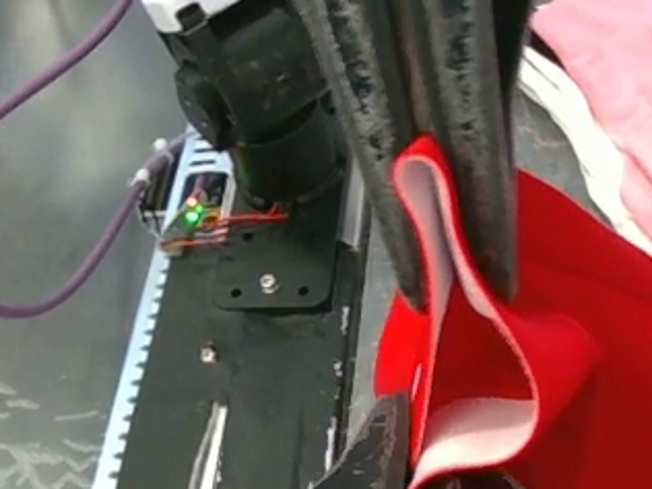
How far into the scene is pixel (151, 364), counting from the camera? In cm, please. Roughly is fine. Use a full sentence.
Pixel (151, 364) lies at roughly 51 cm from the camera.
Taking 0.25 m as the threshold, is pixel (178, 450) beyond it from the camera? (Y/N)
Y
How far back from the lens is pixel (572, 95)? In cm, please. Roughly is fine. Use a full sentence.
Measured from the camera, pixel (572, 95) is 54 cm away.
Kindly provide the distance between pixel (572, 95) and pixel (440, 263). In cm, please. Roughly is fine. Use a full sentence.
Going straight from pixel (572, 95) to pixel (440, 263) covers 46 cm.
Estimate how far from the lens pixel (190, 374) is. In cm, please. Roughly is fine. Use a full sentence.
In camera coordinates, pixel (190, 374) has a depth of 50 cm.
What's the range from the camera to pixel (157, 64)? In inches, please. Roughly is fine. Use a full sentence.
The range from the camera to pixel (157, 64) is 26 in.
